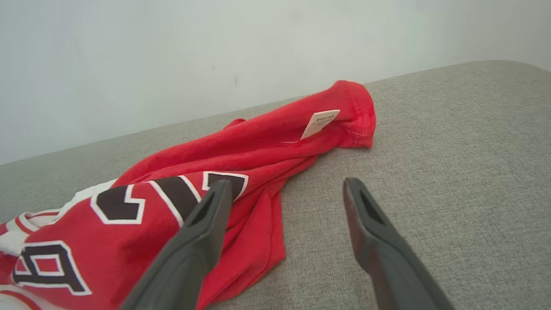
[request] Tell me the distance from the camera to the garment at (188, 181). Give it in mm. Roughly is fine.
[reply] approx. 166mm
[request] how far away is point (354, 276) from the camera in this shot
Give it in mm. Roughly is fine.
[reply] approx. 154mm
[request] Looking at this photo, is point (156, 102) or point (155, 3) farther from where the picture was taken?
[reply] point (156, 102)
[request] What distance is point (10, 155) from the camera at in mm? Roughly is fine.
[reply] approx. 662mm
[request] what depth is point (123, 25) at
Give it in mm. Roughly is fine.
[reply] approx. 519mm
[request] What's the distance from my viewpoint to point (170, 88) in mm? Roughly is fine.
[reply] approx. 572mm
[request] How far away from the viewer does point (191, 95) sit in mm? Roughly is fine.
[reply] approx. 576mm
